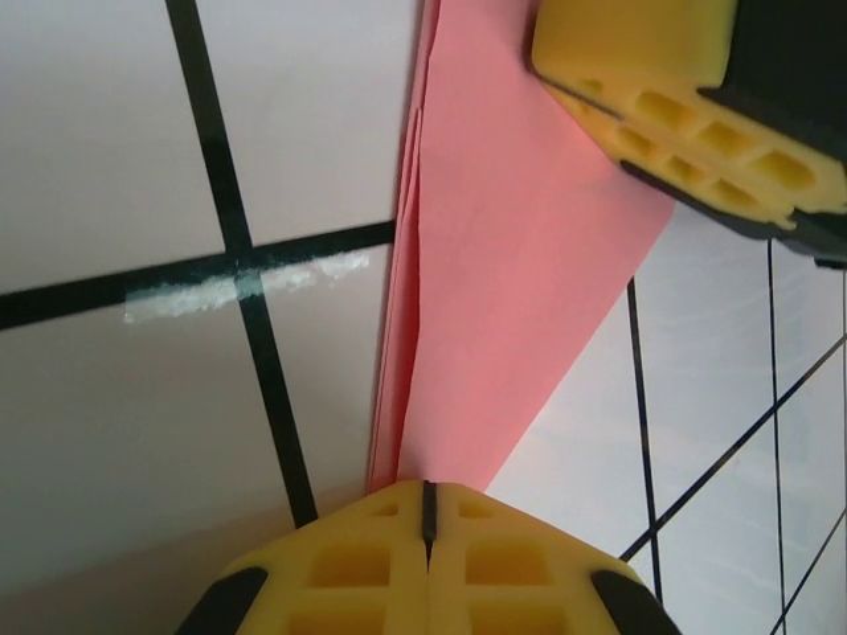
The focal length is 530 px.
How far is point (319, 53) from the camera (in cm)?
7.9
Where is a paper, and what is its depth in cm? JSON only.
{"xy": [534, 232], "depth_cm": 11.2}
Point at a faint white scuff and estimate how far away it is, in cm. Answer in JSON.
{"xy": [168, 300], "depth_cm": 6.8}
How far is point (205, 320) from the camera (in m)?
0.072
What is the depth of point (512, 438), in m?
0.112
